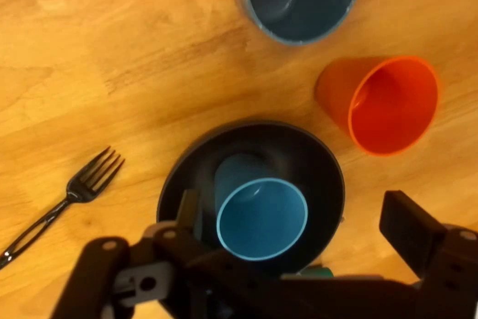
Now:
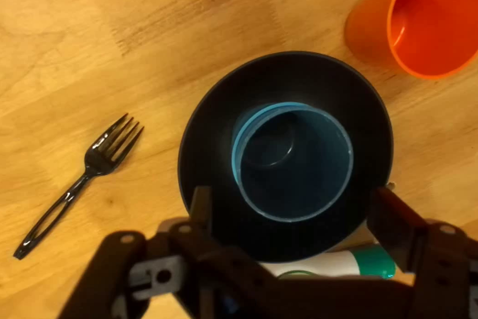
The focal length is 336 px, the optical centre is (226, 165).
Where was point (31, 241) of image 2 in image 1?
[10, 254]
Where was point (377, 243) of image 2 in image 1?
[325, 264]
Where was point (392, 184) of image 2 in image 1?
[343, 218]
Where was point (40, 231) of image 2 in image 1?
[18, 246]
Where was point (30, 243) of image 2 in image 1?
[9, 256]
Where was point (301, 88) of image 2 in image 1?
[272, 139]
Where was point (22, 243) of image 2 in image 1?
[0, 256]
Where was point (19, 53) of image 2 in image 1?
[6, 86]
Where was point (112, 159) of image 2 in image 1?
[93, 189]
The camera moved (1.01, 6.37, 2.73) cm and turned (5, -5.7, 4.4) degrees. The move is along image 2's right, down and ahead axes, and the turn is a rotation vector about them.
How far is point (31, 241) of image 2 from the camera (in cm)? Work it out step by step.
Match in image 1: (10, 254)
Lens distortion: small
Corrected for the turn = (10, 254) rotated by (-5, 5.7, -4.4) degrees = (57, 295)
Disparity in y = 295 - 241 = 54 px
Pixels from centre = 295 - 165 = 130 px
Depth = (focal length * move down - pixels from centre * move ahead) / disparity = (336 * 6.37 - 130 * 2.73) / 54 = (2140.32 - 354.9) / 54 = 1785.42 / 54 = 33.1 cm
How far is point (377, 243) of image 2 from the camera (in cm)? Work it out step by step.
Match in image 1: (325, 264)
Lens distortion: small
Corrected for the turn = (325, 264) rotated by (-5, 5.7, -4.4) degrees = (375, 291)
Disparity in y = 291 - 243 = 48 px
Pixels from centre = 291 - 165 = 126 px
Depth = (focal length * move down - pixels from centre * move ahead) / disparity = (336 * 6.37 - 126 * 2.73) / 48 = (2140.32 - 343.98) / 48 = 1796.34 / 48 = 37.4 cm
